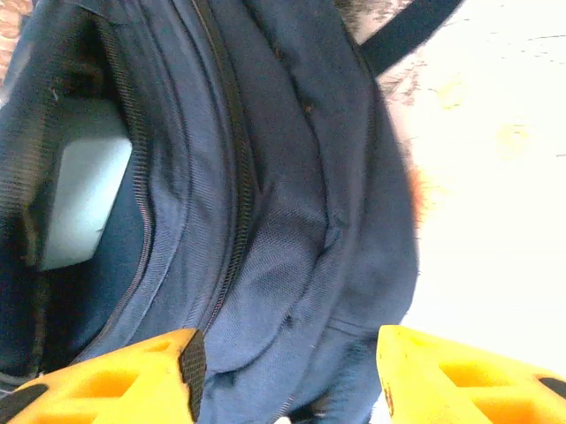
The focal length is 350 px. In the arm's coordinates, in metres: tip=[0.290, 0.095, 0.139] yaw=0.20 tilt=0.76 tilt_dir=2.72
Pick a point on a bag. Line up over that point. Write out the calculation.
Bag: at (256, 230)
Going straight down, the gripper lands at: (422, 269)
Gap right in the image ~ -0.059 m
Gap up in the image ~ 0.024 m
Image right, in the arm's axes = (cos(yaw), sin(yaw)) = (cos(0.20), sin(0.20)) = (0.980, 0.199)
Image up, in the arm's axes = (-sin(yaw), cos(yaw)) = (-0.199, 0.980)
Move = gap right * image right + gap up * image up = -0.059 * (0.980, 0.199) + 0.024 * (-0.199, 0.980) = (-0.063, 0.012) m
New position = tip + move = (0.290, 0.095) + (-0.063, 0.012) = (0.227, 0.107) m
Distance to move = sqrt((-0.063)**2 + 0.012**2) = 0.064 m
Lined up to begin with (within 0.02 m)? 0.064 >= 0.02, so no
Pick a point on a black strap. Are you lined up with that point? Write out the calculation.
Black strap: at (423, 17)
Going straight down, the gripper lands at: (422, 269)
Gap right in the image ~ 0.002 m
Gap up in the image ~ 0.137 m
Image right, in the arm's axes = (cos(yaw), sin(yaw)) = (cos(0.20), sin(0.20)) = (0.980, 0.199)
Image up, in the arm's axes = (-sin(yaw), cos(yaw)) = (-0.199, 0.980)
Move = gap right * image right + gap up * image up = 0.002 * (0.980, 0.199) + 0.137 * (-0.199, 0.980) = (-0.025, 0.135) m
New position = tip + move = (0.290, 0.095) + (-0.025, 0.135) = (0.265, 0.230) m
Distance to move = sqrt((-0.025)**2 + 0.135**2) = 0.137 m
Lined up (within 0.02 m)? 0.137 >= 0.02, so no
